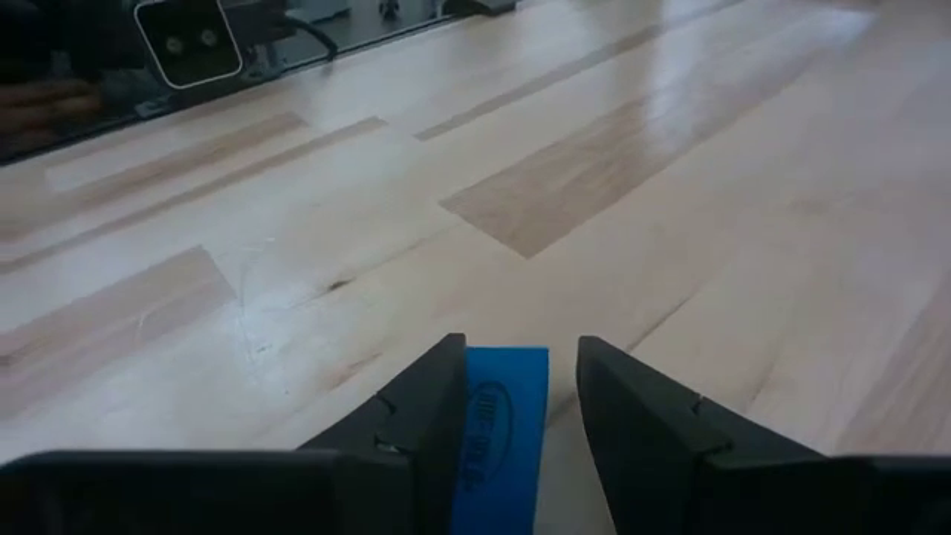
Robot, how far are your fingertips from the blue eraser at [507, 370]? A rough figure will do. 6 mm
